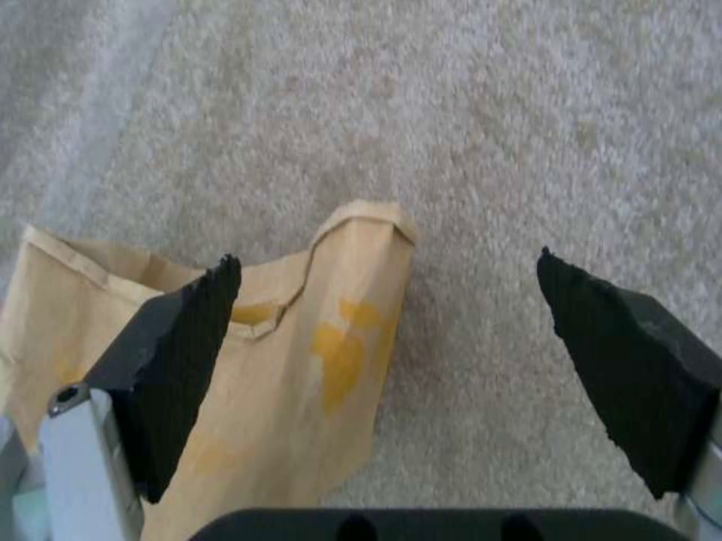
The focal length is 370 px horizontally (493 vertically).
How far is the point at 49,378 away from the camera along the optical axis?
0.14 metres

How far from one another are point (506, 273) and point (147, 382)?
14.7cm

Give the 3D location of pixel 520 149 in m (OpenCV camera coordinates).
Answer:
(0.079, -0.044, 0.184)

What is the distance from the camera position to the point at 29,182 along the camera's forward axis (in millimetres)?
273

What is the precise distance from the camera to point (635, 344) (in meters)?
0.08

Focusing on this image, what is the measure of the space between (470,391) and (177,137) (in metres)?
0.22

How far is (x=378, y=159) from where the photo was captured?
20.3 centimetres

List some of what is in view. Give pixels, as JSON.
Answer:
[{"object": "paper bag", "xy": [316, 361]}]

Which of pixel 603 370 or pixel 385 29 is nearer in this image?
pixel 603 370

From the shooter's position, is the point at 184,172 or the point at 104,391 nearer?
the point at 104,391

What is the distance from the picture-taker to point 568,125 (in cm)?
18.1

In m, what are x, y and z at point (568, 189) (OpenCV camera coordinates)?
(0.097, -0.027, 0.173)

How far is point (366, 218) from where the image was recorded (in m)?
0.12

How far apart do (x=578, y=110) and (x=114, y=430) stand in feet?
0.68

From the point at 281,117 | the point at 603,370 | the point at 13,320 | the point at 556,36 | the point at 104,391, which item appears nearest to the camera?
the point at 104,391

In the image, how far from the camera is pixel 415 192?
192 mm

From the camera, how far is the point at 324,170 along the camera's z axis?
0.688ft

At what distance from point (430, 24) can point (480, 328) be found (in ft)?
0.46
